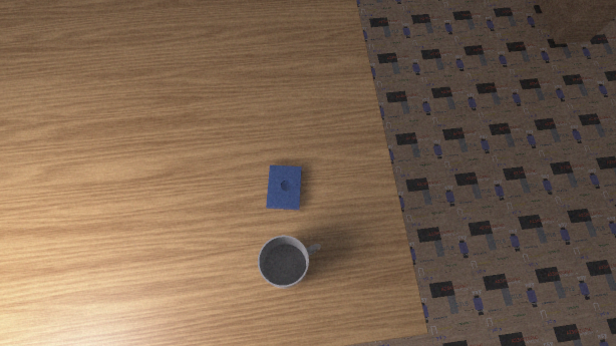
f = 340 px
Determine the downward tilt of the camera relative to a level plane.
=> 69°
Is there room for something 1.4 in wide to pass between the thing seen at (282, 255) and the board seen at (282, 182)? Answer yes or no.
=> Yes
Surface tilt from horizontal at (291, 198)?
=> 0°
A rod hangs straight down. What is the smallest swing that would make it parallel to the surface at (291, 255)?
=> 90°
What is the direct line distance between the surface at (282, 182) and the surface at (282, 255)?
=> 6.2 in
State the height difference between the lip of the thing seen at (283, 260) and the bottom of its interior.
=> 3.1 in
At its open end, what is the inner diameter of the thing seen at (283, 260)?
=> 3.5 in
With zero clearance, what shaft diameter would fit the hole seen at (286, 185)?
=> 1.0 in
